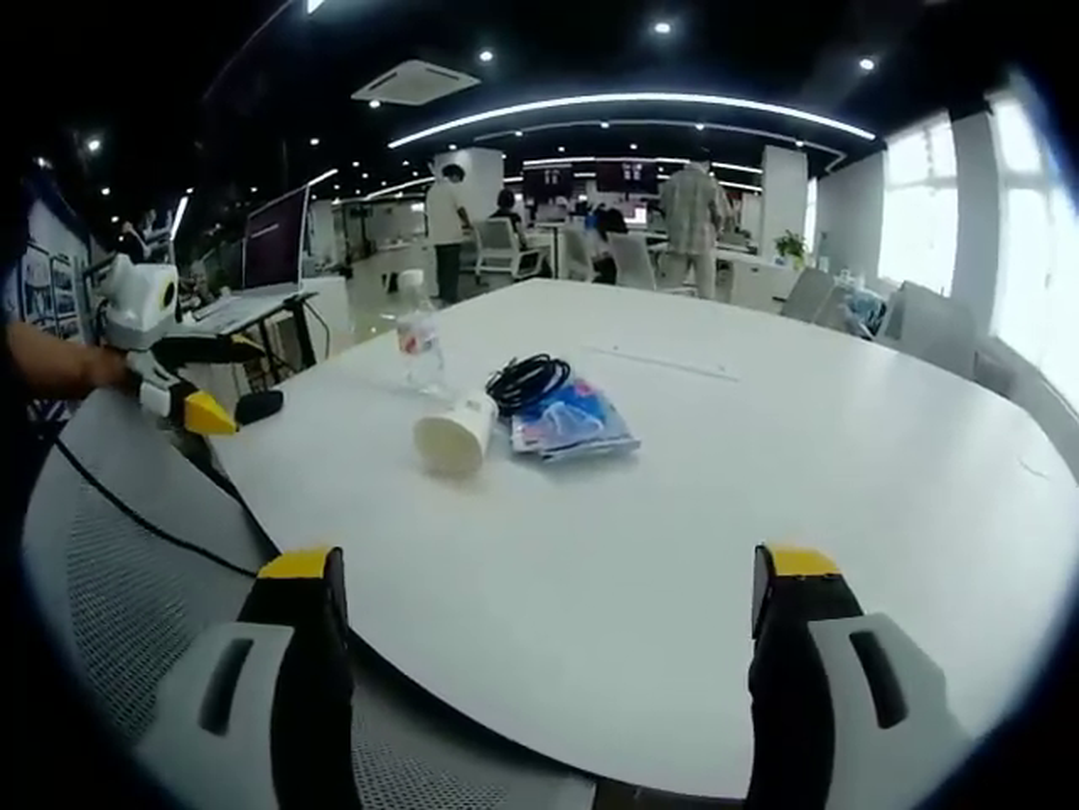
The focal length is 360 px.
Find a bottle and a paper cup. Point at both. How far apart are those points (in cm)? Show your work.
Bottle: at (417, 336), depth ≈ 45.8 cm
Paper cup: at (450, 439), depth ≈ 33.4 cm
Gap across the image ≈ 14.9 cm
Depth gap = 45.8 − 33.4 = 12.4 cm
Distance = √(gap across the image² + depth gap²) = √(14.9² + 12.4²) = 19.4 cm
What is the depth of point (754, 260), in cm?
268.3
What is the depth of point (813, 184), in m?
3.724
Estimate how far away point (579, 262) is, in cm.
272.6
